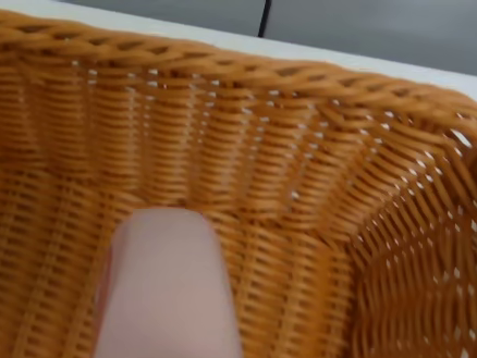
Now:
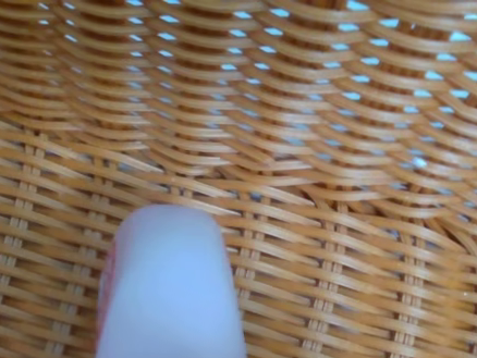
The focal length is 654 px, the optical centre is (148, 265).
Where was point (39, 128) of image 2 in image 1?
[71, 177]
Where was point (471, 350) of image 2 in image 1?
[333, 308]
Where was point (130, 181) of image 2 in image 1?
[126, 208]
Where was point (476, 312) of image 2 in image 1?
[336, 285]
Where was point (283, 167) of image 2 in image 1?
[219, 198]
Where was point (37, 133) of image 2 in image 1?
[69, 179]
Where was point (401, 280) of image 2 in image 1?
[291, 266]
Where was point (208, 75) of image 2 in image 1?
[171, 147]
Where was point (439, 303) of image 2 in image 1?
[314, 279]
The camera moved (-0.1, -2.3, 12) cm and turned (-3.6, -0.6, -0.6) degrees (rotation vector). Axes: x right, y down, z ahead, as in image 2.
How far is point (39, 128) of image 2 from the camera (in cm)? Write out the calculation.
Match in image 1: (71, 177)
Lens distortion: small
Corrected for the turn = (71, 177) rotated by (3.6, 0.6, 0.6) degrees = (78, 134)
Shift in x = 78 - 39 = 39 px
Pixels from centre = 78 - 148 = -70 px
Depth = (focal length × move right - pixels from centre × move ahead) / shift = (654 × (-0.1) - (-70) × 12) / 39 = (-65.4 - (-840)) / 39 = 774.6 / 39 = 19.9 cm
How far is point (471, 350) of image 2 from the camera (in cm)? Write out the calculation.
Match in image 1: (333, 308)
Lens distortion: too large to triangulate
Estimated depth ≈ 18.8 cm
